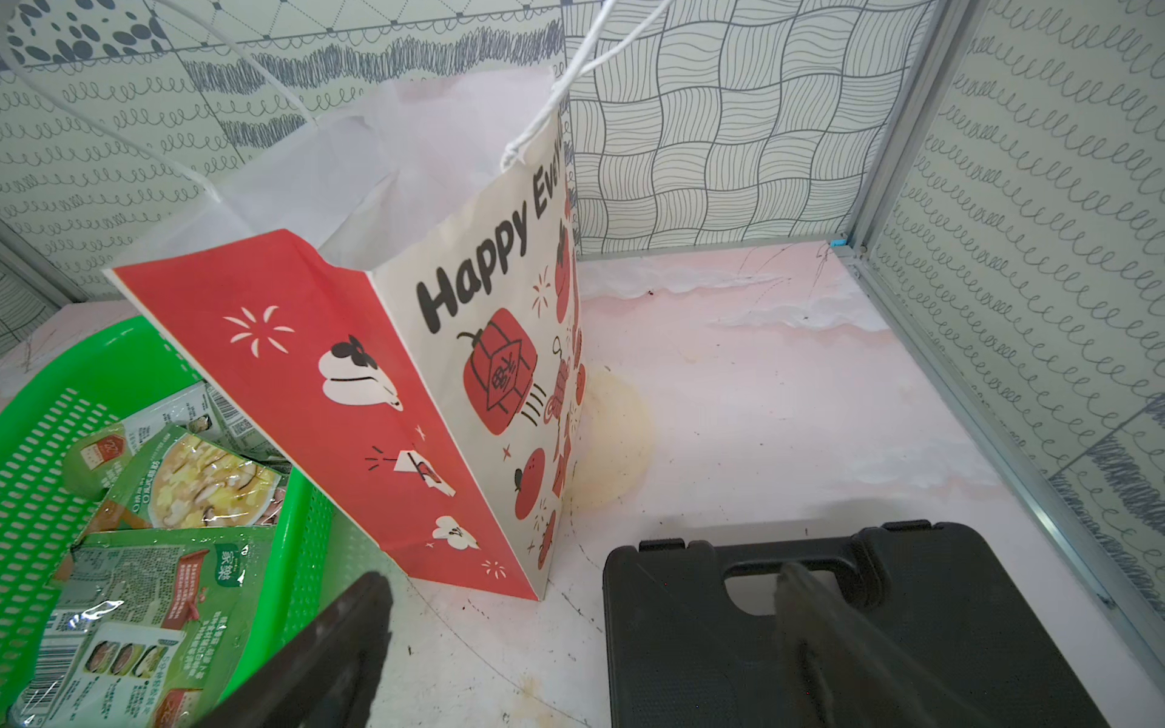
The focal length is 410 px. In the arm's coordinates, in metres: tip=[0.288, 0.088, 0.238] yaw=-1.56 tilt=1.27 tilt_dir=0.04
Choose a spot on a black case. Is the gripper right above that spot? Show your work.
Black case: pixel (698, 665)
Where the gripper would land: (607, 710)
Offset right in the image ≈ 0.048 m
Offset up in the image ≈ 0.016 m
Image right, in the arm's axes = (cos(yaw), sin(yaw)) = (cos(-1.56), sin(-1.56)) = (0.011, -1.000)
Image up, in the arm's axes = (-sin(yaw), cos(yaw)) = (1.000, 0.011)
Move = offset right * image right + offset up * image up = 0.048 * (0.011, -1.000) + 0.016 * (1.000, 0.011) = (0.017, -0.048) m
Target = tip + move = (0.288, 0.088) + (0.017, -0.048) = (0.305, 0.040) m
Distance to move = sqrt(0.017^2 + (-0.048)^2) = 0.051 m
Lined up (within 0.02 m)? 0.051 >= 0.02, so no
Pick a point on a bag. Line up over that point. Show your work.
Bag: pixel (361, 286)
Where the gripper would land: (607, 710)
Offset right in the image ≈ -0.062 m
Offset up in the image ≈ 0.066 m
Image right, in the arm's axes = (cos(yaw), sin(yaw)) = (cos(-1.56), sin(-1.56)) = (0.011, -1.000)
Image up, in the arm's axes = (-sin(yaw), cos(yaw)) = (1.000, 0.011)
Move = offset right * image right + offset up * image up = -0.062 * (0.011, -1.000) + 0.066 * (1.000, 0.011) = (0.065, 0.063) m
Target = tip + move = (0.288, 0.088) + (0.065, 0.063) = (0.353, 0.151) m
Distance to move = sqrt(0.065^2 + 0.063^2) = 0.091 m
Lined up before the move (within 0.02 m)? 0.091 >= 0.02, so no
